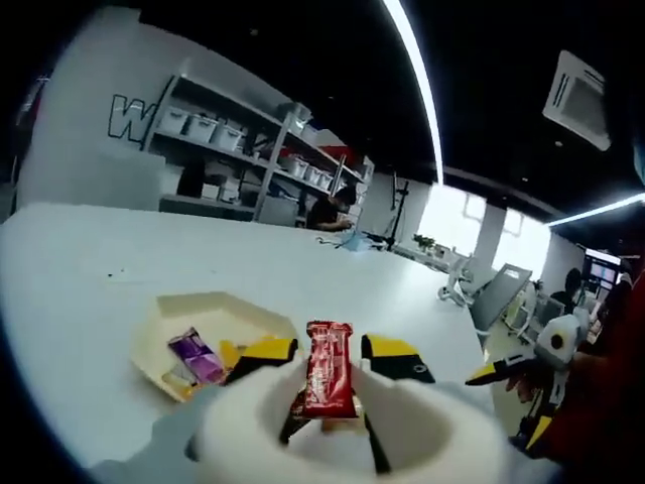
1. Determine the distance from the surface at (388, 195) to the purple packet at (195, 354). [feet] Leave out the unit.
17.8
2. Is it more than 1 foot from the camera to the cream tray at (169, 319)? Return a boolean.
false
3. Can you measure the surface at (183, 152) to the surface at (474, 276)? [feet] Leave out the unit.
19.3
